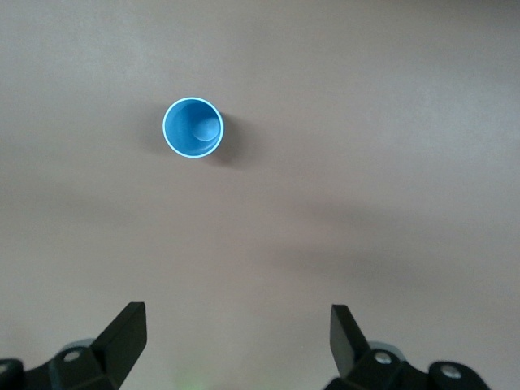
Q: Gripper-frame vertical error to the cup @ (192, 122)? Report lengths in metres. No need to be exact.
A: You'd move 0.14 metres up.
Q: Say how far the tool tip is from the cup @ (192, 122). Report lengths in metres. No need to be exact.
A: Around 0.40 metres to the cup @ (192, 122).
